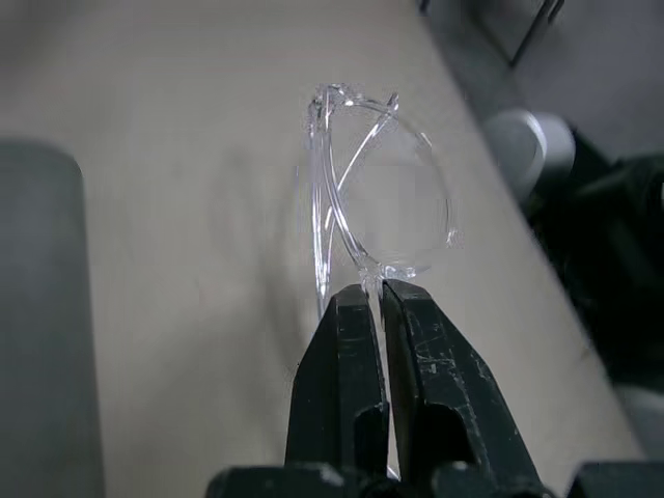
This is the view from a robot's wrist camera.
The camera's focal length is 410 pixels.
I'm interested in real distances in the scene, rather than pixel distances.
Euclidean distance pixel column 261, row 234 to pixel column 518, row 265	98 mm.
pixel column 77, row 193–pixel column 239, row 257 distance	56 mm.
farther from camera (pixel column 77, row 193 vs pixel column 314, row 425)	Pixel column 77, row 193.
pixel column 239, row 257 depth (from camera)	141 mm.
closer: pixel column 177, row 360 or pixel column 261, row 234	Pixel column 177, row 360.
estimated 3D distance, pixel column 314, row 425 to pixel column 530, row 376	107 mm.
